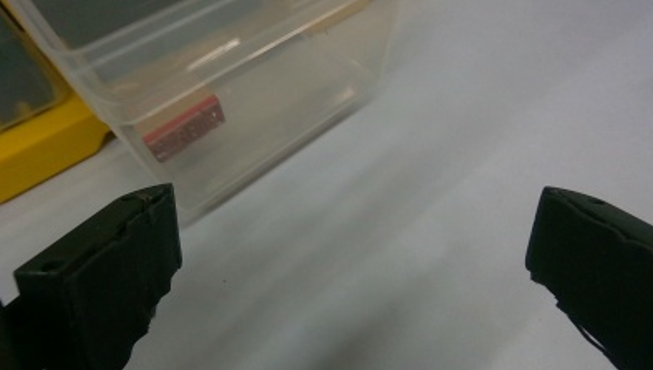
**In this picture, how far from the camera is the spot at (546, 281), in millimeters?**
85 mm.

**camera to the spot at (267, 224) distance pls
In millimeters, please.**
166 mm.

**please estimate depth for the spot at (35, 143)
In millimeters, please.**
160 mm.

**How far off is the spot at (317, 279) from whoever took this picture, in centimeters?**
15.3 cm.

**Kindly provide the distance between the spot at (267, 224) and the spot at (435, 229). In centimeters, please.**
7.7 cm.

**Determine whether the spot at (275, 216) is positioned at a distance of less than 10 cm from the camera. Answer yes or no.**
No.

